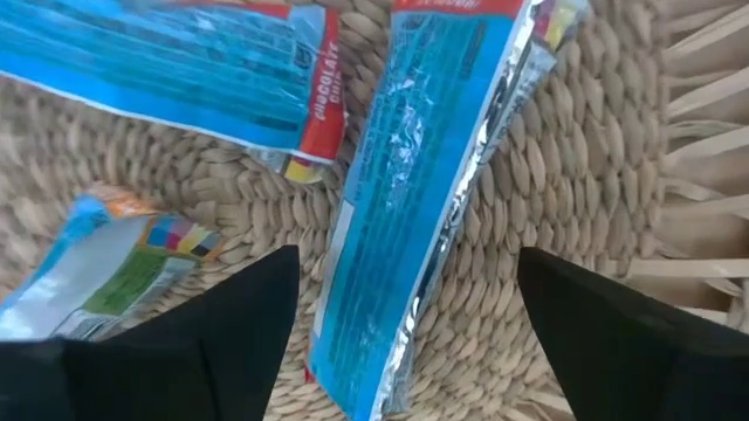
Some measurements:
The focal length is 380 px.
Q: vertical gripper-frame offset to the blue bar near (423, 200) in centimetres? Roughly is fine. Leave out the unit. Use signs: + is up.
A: +3
